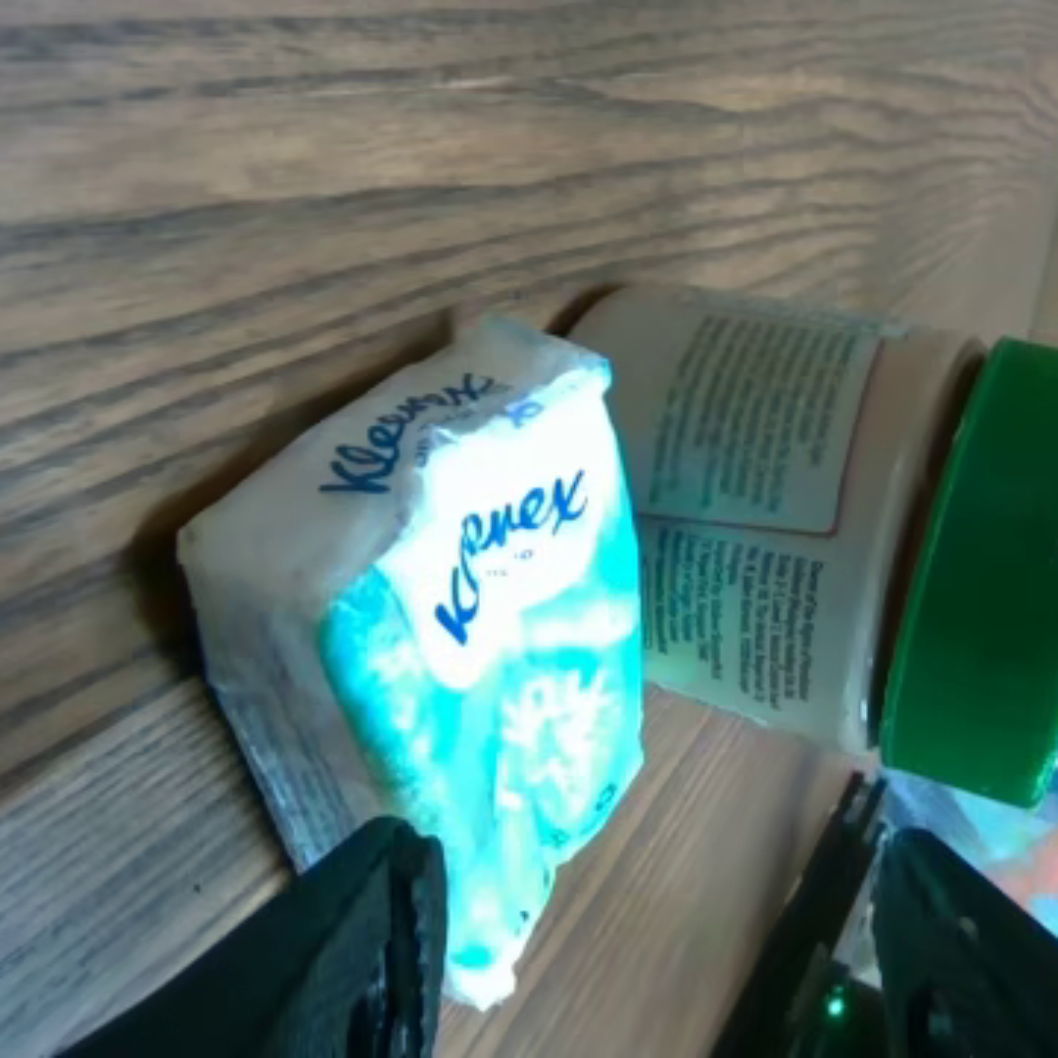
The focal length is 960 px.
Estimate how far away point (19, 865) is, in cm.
9.0
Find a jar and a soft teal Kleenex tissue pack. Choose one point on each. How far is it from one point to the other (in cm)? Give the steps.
Jar: pixel (880, 471), depth ~ 12.1 cm
Soft teal Kleenex tissue pack: pixel (409, 568), depth ~ 9.0 cm
Offset in the image plane ~ 5.3 cm
Depth offset = 12.1 - 9.0 = 3.1 cm
Straight-line distance = sqrt(offset in the image plane**2 + depth offset**2) = sqrt(5.3**2 + 3.1**2) = 6.1 cm
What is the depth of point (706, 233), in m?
0.19
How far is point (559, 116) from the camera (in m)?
0.14
